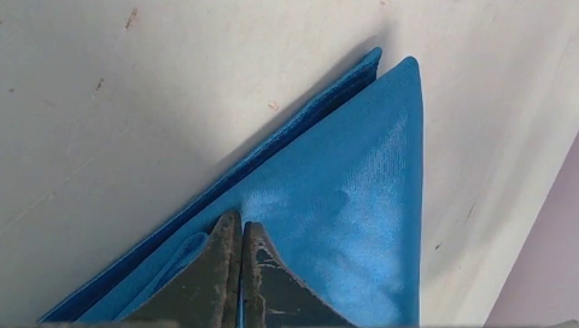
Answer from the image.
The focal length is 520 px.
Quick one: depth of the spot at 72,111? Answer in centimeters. 9.9cm.
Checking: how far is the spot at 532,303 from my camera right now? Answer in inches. 28.7in.
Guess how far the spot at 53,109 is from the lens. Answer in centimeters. 9.6cm.
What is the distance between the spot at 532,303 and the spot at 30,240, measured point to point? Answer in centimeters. 75.4cm.
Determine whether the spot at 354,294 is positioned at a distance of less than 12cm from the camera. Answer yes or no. No.
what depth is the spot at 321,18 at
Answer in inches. 5.9in.
